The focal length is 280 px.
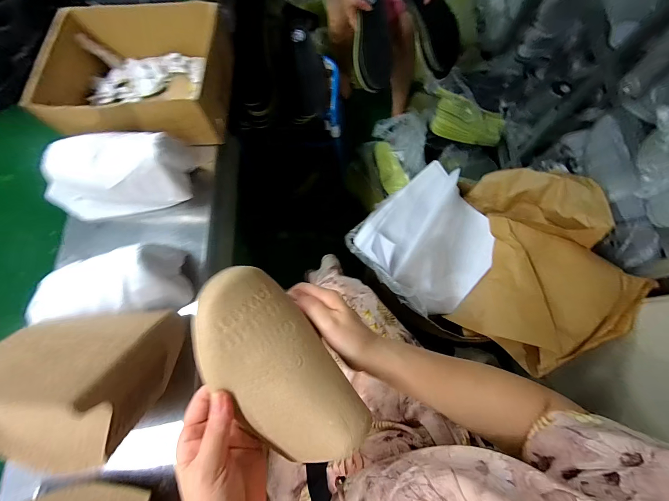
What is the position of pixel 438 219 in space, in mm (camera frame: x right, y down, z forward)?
(279, -83, 758)

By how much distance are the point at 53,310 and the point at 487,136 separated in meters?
1.322

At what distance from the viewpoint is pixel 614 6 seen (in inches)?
27.70

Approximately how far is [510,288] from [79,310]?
30.65 inches

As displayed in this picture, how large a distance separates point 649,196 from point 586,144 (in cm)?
34.9

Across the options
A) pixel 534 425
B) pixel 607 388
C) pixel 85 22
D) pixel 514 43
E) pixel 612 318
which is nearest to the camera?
pixel 534 425

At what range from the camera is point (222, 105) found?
0.504m

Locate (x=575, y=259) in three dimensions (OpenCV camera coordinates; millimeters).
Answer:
(556, 20, 651)

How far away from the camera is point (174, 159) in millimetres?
404

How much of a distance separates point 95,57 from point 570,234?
105.4cm

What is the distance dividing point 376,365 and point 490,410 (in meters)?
0.133

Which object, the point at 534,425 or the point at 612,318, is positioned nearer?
the point at 534,425

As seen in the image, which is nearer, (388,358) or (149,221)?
(388,358)

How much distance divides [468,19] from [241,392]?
5.170 ft

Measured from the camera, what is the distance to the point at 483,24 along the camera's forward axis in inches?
47.97

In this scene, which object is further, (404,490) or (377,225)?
(377,225)

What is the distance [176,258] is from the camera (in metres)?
0.403

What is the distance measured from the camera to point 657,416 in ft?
1.979

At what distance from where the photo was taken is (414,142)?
1069 mm

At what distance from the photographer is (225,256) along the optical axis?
3.046 ft

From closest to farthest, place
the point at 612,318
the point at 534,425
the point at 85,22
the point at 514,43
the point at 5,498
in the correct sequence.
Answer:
the point at 534,425 → the point at 5,498 → the point at 85,22 → the point at 612,318 → the point at 514,43

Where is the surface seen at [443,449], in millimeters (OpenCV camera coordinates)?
(110, 201, 284)

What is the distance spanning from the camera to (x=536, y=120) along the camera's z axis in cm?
98.0
